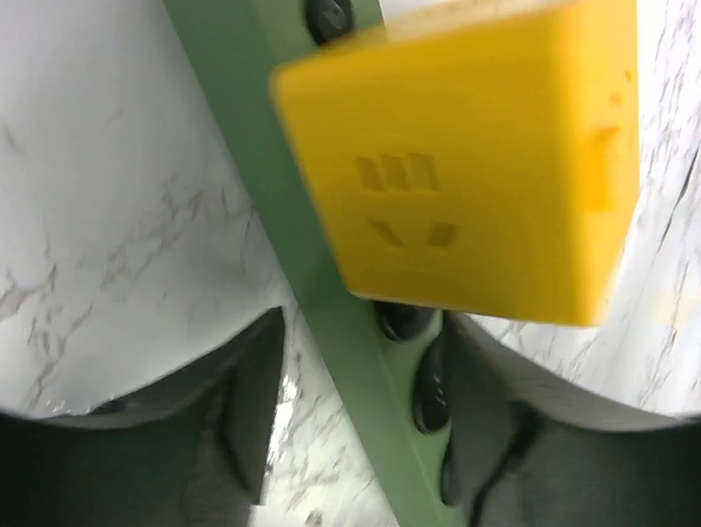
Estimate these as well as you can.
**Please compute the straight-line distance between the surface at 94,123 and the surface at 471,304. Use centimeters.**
10.2 cm

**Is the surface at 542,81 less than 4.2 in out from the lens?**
yes

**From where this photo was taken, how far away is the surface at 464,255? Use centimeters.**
9.6 cm

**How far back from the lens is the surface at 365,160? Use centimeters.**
9.5 cm

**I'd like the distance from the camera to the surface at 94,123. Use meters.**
0.119 m

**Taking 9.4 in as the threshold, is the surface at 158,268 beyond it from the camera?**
no

